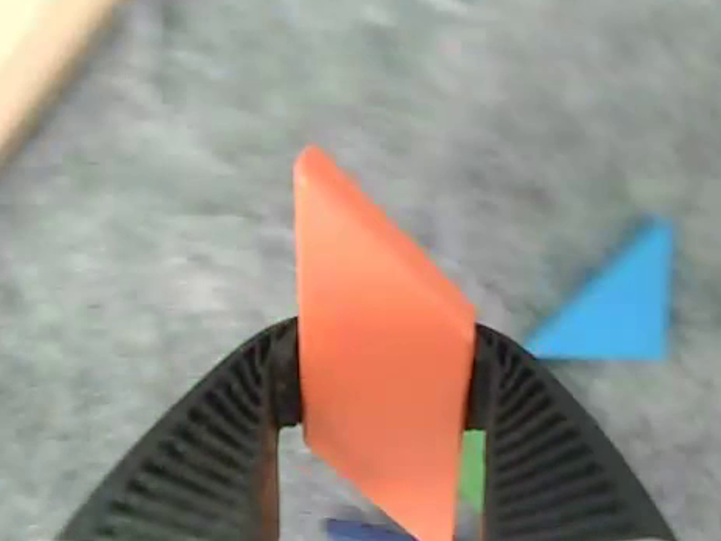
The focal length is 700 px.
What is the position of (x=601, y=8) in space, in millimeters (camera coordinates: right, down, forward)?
(55, -60, 154)

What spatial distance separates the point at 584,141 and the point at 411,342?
0.08m

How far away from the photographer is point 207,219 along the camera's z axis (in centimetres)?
17.3

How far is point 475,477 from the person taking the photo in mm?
189

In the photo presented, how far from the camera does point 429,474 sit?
128 millimetres

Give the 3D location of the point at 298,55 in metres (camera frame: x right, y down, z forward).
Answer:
(-0.014, -0.049, 0.161)

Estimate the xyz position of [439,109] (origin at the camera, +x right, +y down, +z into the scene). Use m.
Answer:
(0.019, -0.038, 0.163)

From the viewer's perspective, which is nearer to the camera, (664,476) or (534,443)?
(534,443)

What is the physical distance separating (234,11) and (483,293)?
0.09 m

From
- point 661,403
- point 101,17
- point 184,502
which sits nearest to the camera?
point 184,502

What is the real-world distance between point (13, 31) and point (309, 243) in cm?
9.7

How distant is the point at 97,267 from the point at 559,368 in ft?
0.39

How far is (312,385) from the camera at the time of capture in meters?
0.12

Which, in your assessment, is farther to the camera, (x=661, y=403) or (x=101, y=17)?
(x=661, y=403)

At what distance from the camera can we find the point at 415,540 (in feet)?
0.64

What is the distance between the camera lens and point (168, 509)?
0.09 meters

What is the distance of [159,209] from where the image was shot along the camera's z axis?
17.3 centimetres

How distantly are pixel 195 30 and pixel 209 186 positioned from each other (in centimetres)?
3.6

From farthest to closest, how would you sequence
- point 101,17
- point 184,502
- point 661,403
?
1. point 661,403
2. point 101,17
3. point 184,502

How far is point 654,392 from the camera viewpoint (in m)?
0.18

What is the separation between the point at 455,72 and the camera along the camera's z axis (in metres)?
0.16

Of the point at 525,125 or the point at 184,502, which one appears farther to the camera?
the point at 525,125

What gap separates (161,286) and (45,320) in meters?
0.03
